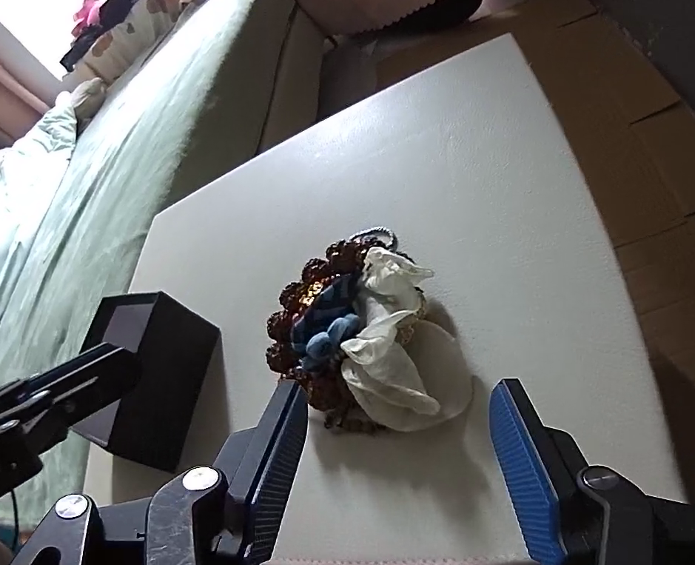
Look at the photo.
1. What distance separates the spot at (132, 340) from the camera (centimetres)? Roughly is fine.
35cm.
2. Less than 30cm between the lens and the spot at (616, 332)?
Yes.
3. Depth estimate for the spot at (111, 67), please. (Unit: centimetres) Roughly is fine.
167cm.
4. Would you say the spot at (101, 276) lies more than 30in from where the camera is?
No.
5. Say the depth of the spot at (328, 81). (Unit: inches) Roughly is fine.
52in.
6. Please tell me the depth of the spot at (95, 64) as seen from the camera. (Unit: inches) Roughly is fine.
65in.
